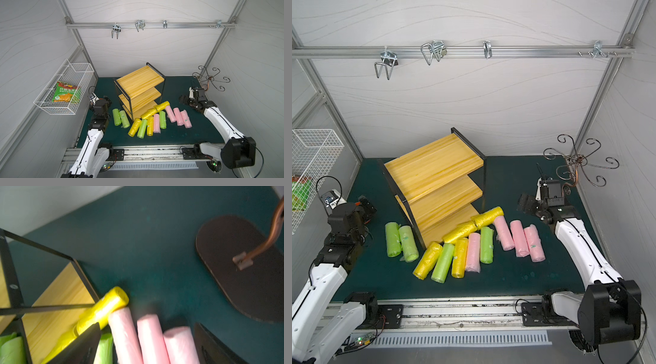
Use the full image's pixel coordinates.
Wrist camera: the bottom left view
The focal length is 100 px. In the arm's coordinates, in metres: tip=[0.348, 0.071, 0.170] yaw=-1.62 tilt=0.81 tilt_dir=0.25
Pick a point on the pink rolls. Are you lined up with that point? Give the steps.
Pink rolls: at (123, 332)
Spot straight below the gripper: (164, 315)
Error right in the image: about -0.091 m
Error up in the image: about -0.032 m
Image right, in the arm's axes = (cos(yaw), sin(yaw)) = (cos(-1.62), sin(-1.62)) = (-0.049, -0.999)
Image up, in the arm's axes = (-sin(yaw), cos(yaw)) = (0.999, -0.049)
Move = error right * image right + error up * image up = -0.091 * (-0.049, -0.999) + (-0.032) * (0.999, -0.049) = (-0.028, 0.092) m
Target = tip + move = (0.348, 0.071) + (-0.028, 0.092) = (0.320, 0.163) m
Length of the move = sqrt((-0.028)^2 + 0.092^2) = 0.096 m
Lined up (within 0.02 m)? 0.096 >= 0.02, so no
